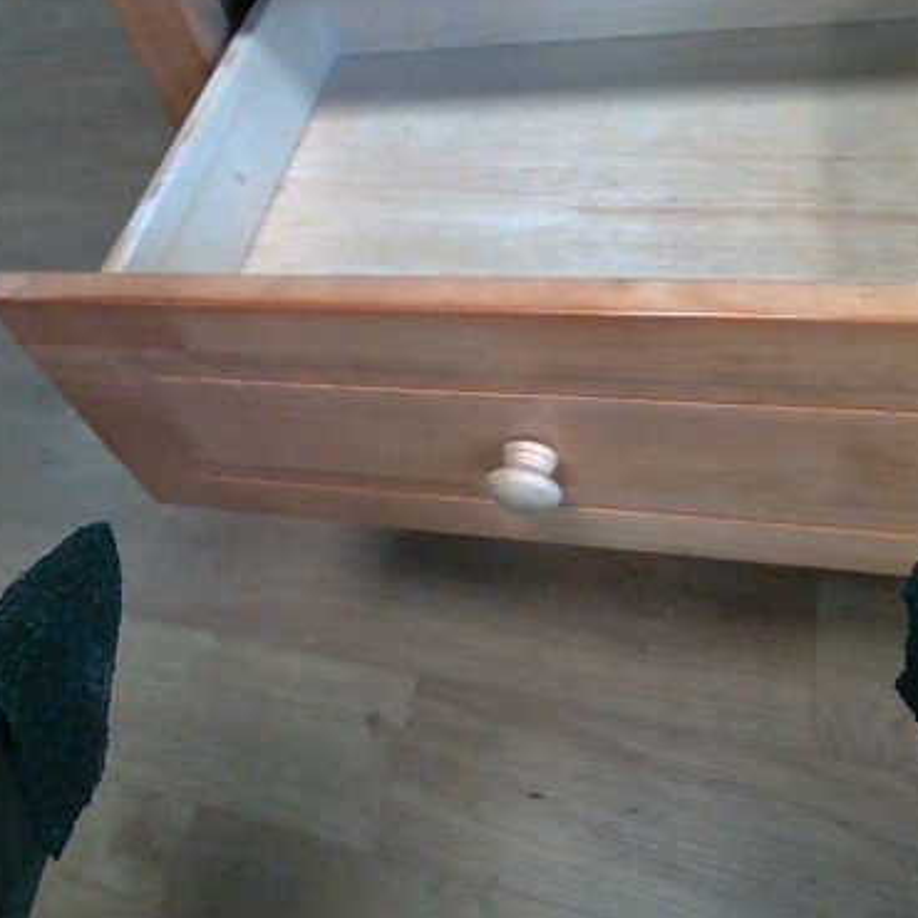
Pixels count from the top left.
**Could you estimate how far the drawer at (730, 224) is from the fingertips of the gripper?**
The gap is 0.353 m.

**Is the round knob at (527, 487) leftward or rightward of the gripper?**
Right, no doubt.

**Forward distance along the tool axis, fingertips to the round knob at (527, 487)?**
The round knob at (527, 487) is 0.178 m ahead.

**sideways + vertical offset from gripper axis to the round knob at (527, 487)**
You'd move 0.026 m to the right and 0.133 m down.

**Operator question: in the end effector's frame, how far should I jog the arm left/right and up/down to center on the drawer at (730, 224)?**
To center the drawer at (730, 224) on the tool axis, the gripper moves 0.124 m to the right and 0.100 m down.

